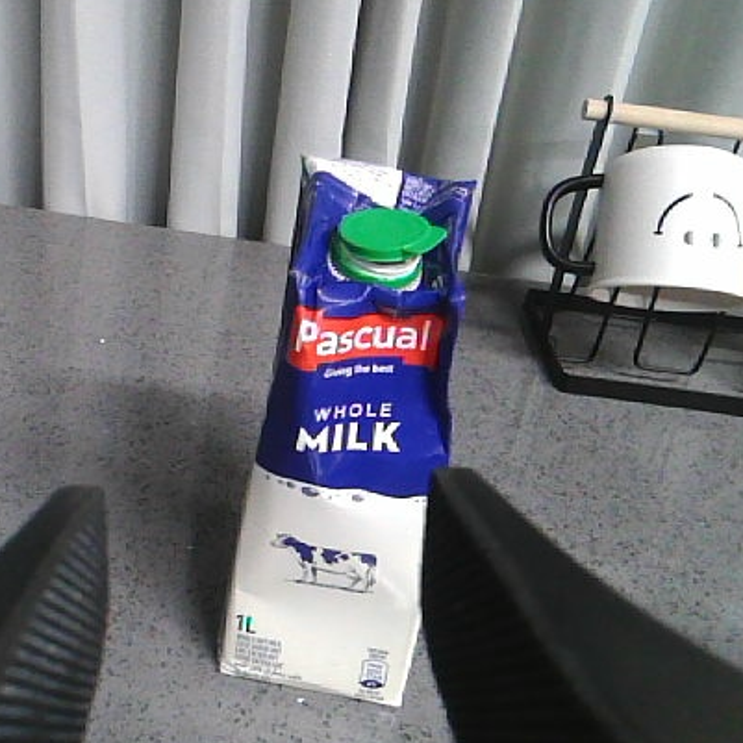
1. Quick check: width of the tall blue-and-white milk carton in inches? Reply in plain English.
Probably around 2.5 in.
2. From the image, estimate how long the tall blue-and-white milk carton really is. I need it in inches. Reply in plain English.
8.1 in, roughly.
